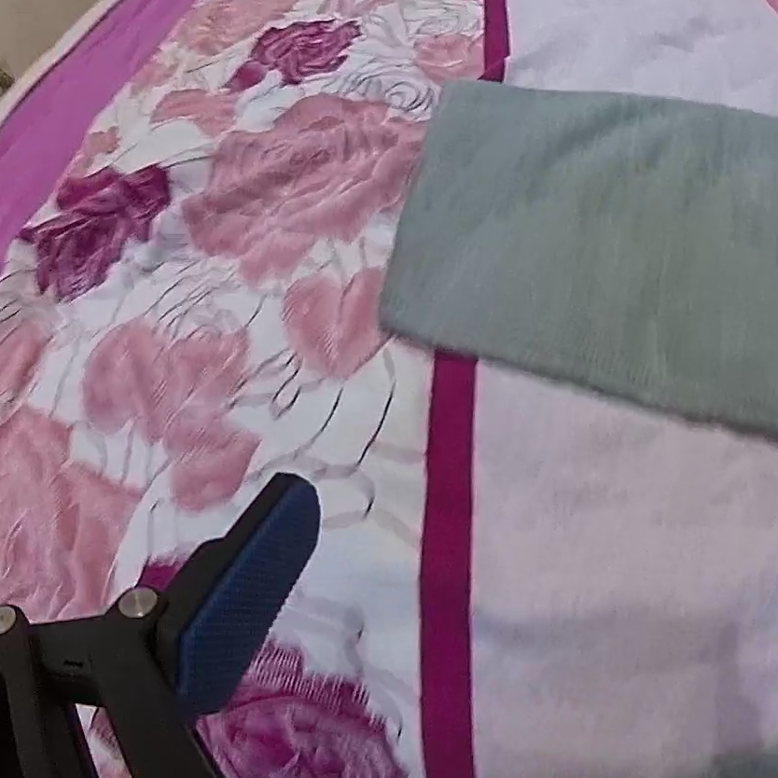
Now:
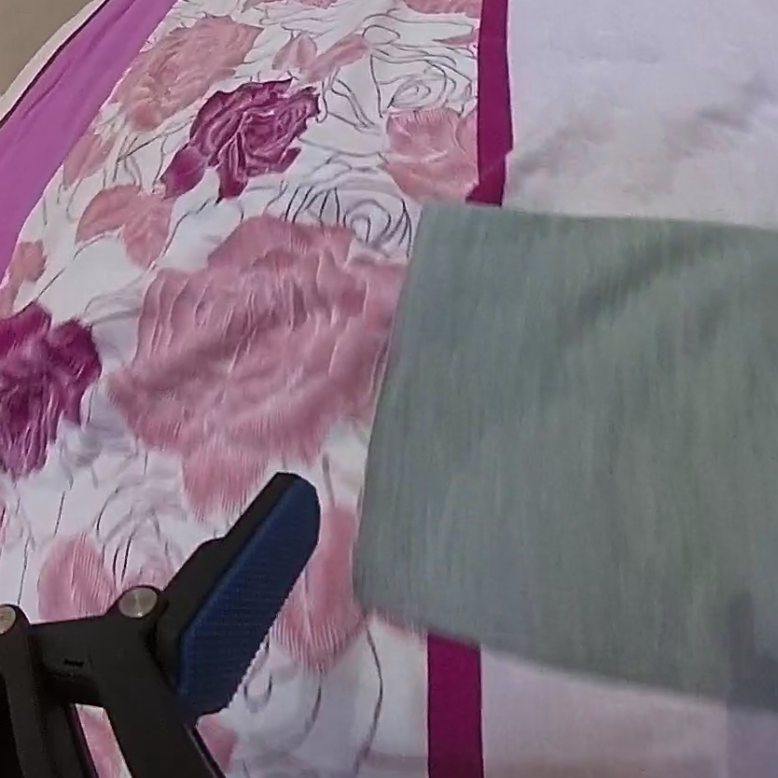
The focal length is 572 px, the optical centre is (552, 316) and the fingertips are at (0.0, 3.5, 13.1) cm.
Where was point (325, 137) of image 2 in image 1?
[367, 49]
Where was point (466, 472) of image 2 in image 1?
[472, 240]
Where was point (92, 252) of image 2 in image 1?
[165, 130]
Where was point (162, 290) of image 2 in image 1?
[234, 142]
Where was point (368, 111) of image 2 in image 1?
[399, 37]
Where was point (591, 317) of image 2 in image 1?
[568, 149]
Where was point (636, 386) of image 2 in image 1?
[600, 190]
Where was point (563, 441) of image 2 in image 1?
[546, 222]
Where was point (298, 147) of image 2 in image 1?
[345, 55]
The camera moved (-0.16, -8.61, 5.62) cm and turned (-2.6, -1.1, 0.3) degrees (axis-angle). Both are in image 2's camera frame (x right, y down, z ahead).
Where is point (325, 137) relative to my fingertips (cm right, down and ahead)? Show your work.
Same point in image 1: (367, 49)
Lens distortion: too large to triangulate
Depth by eye ≈ 22.5 cm
Right of the camera ≈ -9.8 cm
Down from the camera ≈ -7.7 cm
From the fingertips = (right, down, depth) - fingertips = (-9.8, -7.7, 22.5) - (0.0, 3.5, 13.1) = (-9.8, -11.2, 9.4) cm
Would closing now pinch that exact spot? no
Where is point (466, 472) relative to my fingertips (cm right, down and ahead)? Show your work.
Same point in image 1: (472, 240)
Lens distortion: small
With the camera's turn undone = (472, 240) rotated by (2.6, 1.1, -0.3) degrees = (482, 214)
Disparity in y = 214 - 472 = -258 px
Pixels from centre = 214 - 316 = -102 px
Depth = (focal length · move down - pixels from centre · move ahead) / disparity = (572 · (-8.61) - (-102) · 5.62) / (-258) = (-4924.92 - (-573.24)) / (-258) = -4351.68 / (-258) = 16.9 cm
Right of the camera ≈ -2.6 cm
Down from the camera ≈ 4.8 cm
From the fingertips = (right, down, depth) - fingertips = (-2.6, 4.8, 16.9) - (0.0, 3.5, 13.1) = (-2.6, 1.3, 3.8) cm
Would closing now pinch that exact spot? no
